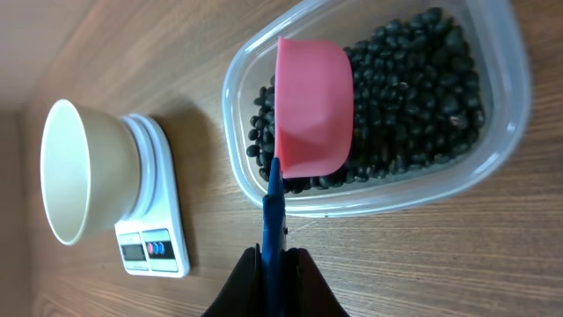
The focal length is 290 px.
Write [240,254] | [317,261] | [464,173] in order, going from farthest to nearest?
1. [240,254]
2. [317,261]
3. [464,173]

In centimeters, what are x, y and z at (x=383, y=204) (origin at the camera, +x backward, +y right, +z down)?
(-14.0, 5.1, 2.3)

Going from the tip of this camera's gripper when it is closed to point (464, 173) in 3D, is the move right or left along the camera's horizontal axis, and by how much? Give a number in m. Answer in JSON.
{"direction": "right", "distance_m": 0.079}

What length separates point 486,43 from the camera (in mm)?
114

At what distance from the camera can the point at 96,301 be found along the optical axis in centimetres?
53.9

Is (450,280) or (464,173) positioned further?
(450,280)

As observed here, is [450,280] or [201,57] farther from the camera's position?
[201,57]

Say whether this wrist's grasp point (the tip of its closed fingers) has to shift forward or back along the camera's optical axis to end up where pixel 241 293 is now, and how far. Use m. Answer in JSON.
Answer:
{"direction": "back", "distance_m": 0.031}

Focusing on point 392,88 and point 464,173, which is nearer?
point 464,173

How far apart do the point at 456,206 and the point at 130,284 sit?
0.475m

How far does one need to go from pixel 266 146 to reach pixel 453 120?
0.109m

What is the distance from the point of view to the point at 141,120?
1.209 feet

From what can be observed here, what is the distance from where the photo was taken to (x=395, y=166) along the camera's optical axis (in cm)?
16.4

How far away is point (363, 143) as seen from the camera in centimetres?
18.0

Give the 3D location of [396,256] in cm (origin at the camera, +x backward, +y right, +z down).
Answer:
(-20.3, 8.4, 7.1)

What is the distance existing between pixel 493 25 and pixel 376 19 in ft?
0.218

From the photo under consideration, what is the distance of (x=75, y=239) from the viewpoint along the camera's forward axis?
303mm

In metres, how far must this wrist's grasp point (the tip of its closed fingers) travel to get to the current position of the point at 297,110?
0.066

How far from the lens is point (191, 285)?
0.352m

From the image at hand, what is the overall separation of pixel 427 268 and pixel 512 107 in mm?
125

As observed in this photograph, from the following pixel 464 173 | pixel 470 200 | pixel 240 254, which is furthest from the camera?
pixel 240 254

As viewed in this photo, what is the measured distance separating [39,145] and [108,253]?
468 mm

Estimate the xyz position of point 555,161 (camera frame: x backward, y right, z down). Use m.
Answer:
(-0.152, 0.149, 0.002)

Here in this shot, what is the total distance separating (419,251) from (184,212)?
0.270 meters

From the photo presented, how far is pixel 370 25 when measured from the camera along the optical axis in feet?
0.554

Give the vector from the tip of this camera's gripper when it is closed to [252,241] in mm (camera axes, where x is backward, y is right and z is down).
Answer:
(-193, -27, 50)

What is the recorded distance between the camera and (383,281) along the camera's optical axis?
8.23 inches
